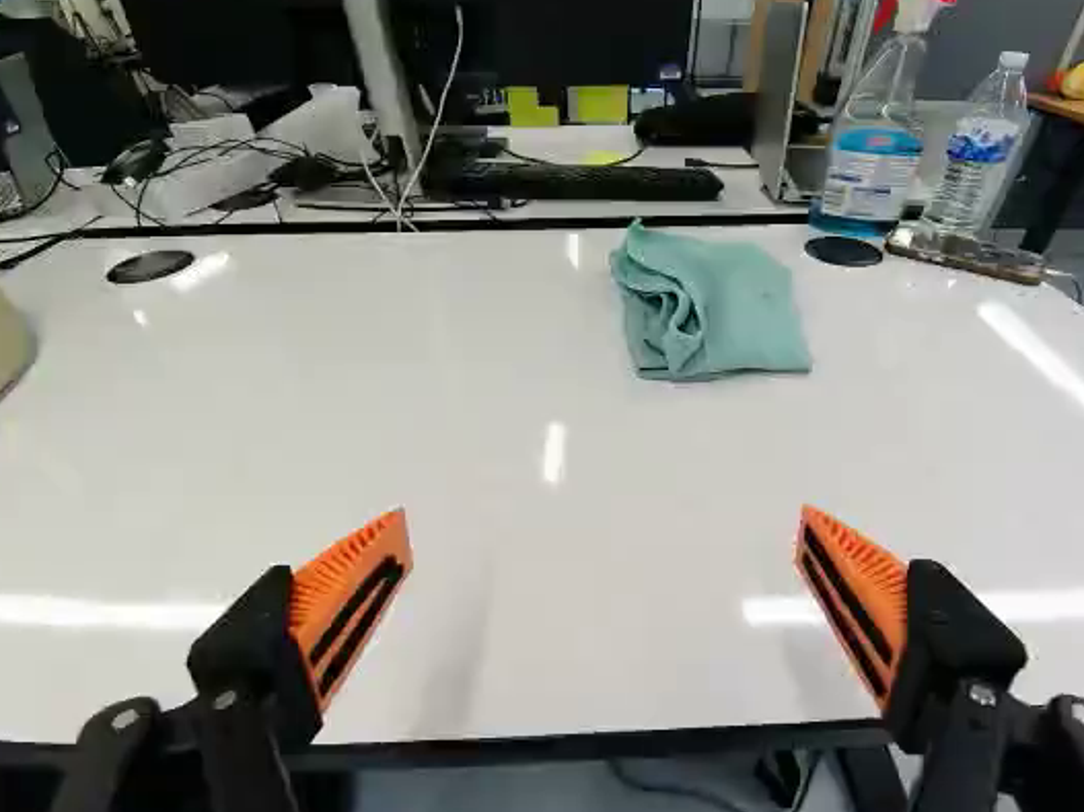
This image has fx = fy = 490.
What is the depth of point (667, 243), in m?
0.54
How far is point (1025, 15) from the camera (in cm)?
168.6
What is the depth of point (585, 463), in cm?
32.4
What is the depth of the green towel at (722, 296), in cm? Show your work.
Real span ≈ 16.2 cm
Edge pixels: (623, 304), (793, 291)
Span in the image = √((793 - 623)² + (304 - 291)²) = 170 px
Depth = focal length · real span / span in the image = 490 · 16.2 / 170 = 46.7 cm
